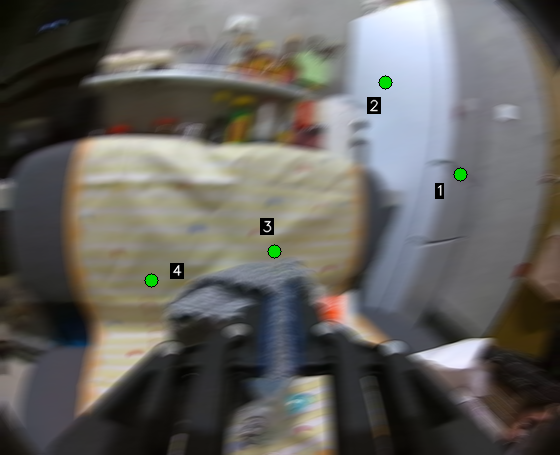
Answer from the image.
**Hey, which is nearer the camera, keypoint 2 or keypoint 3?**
Keypoint 3.

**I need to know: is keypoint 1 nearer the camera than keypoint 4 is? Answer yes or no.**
No.

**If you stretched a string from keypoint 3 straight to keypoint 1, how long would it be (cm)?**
About 73.1 cm.

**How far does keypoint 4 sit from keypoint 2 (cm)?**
About 99.6 cm.

